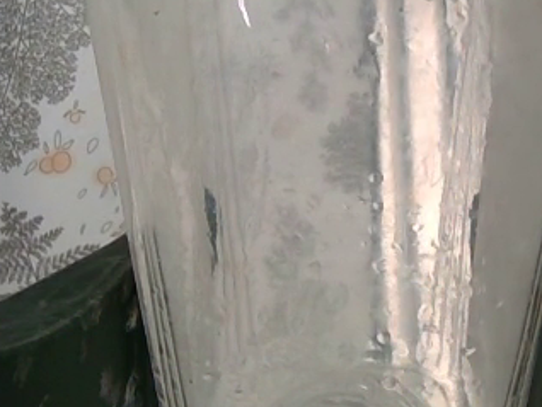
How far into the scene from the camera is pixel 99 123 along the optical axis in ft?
1.194

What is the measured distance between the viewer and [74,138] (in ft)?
1.192

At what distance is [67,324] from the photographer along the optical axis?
83mm

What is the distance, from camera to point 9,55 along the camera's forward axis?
1.209ft

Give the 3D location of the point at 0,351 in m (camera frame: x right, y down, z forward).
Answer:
(-0.025, 0.014, 0.068)

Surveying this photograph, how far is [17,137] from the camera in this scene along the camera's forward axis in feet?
1.195

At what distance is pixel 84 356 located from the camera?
8.5cm

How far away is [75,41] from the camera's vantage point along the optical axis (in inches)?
14.50

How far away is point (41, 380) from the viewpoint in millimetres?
73

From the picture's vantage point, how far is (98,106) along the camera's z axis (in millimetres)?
365
